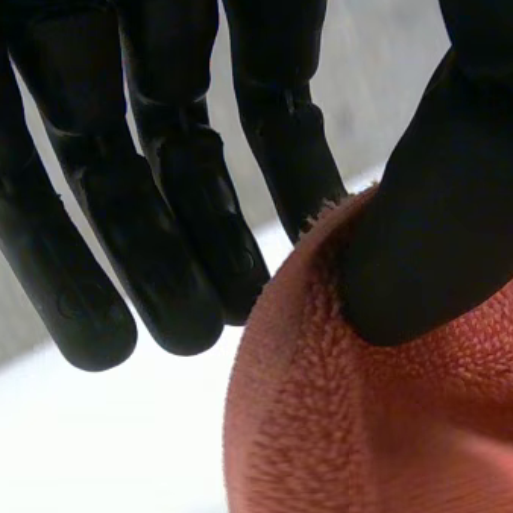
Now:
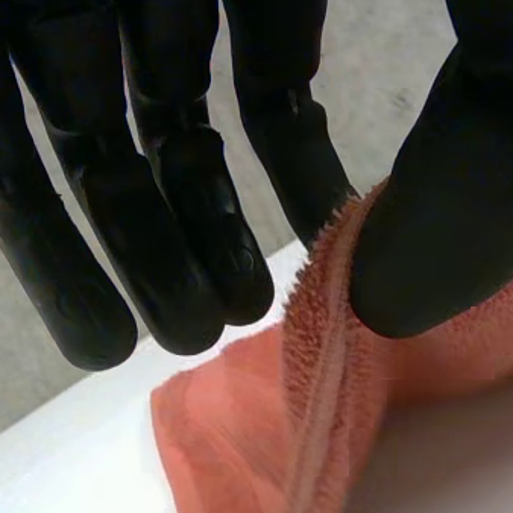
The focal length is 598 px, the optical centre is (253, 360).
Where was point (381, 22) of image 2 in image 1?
[331, 41]
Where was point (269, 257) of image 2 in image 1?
hidden
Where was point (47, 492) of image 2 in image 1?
out of view
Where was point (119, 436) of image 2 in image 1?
[23, 448]
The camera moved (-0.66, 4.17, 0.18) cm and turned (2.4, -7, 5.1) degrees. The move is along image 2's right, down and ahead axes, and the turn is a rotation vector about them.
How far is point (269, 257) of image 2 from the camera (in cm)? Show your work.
Match in image 1: hidden, so can't triangulate
Estimated depth ≈ 70.8 cm
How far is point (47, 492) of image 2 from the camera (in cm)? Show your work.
Match in image 1: out of view, so can't triangulate
Estimated depth ≈ 45.9 cm
